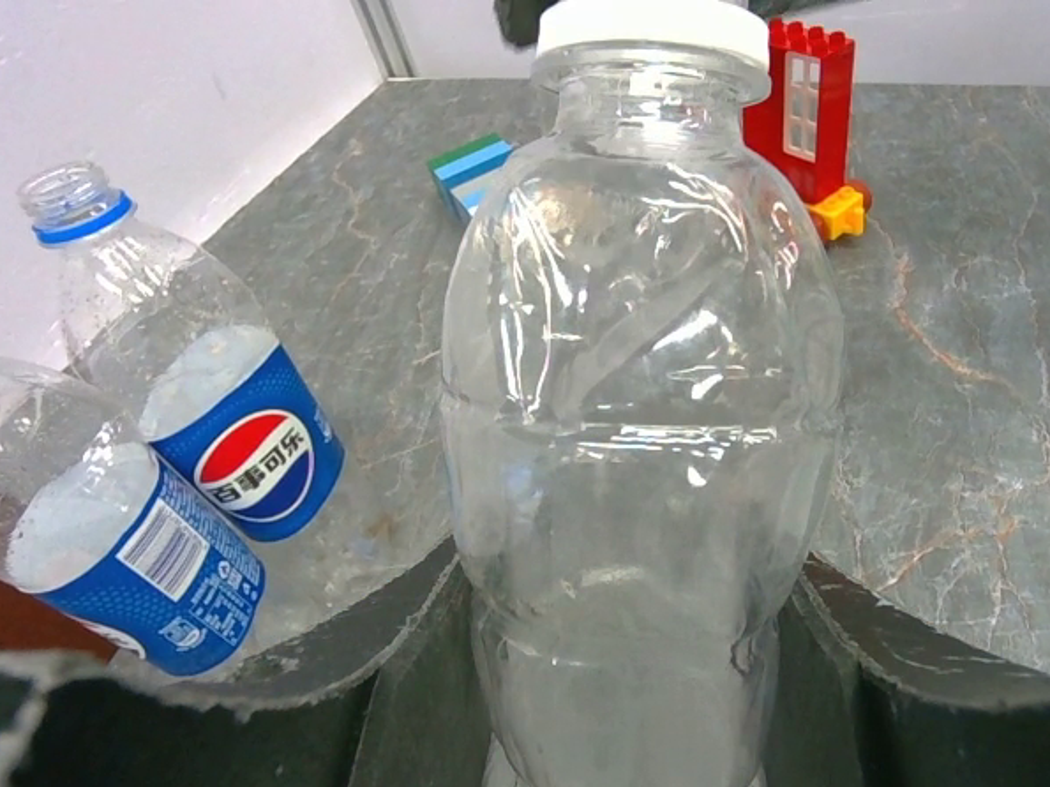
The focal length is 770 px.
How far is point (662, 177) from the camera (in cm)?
8.9
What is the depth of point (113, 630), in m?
0.27
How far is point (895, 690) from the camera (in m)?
0.06
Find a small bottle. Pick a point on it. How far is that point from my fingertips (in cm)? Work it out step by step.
Where the fingertips would meet: pixel (628, 521), depth: about 14.9 cm
Small bottle: pixel (172, 343), depth: about 28.0 cm
Ahead = object depth - fingertip depth = 28.0 - 14.9 = 13.1 cm
Right of the fingertips: about -17.1 cm
Down from the fingertips: about -4.9 cm
Straight-line distance = sqrt(ahead^2 + right^2 + down^2) = sqrt(13.1^2 + (-17.1)^2 + (-4.9)^2) = 22.1 cm
